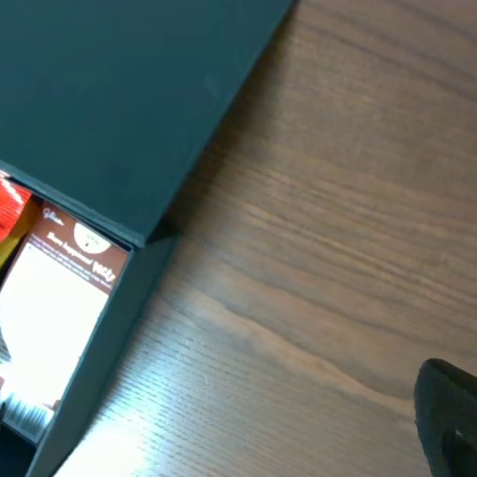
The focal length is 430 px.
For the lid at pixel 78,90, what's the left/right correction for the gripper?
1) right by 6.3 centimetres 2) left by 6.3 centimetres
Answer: 2)
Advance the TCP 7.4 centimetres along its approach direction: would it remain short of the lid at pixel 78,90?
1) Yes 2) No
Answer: 1)
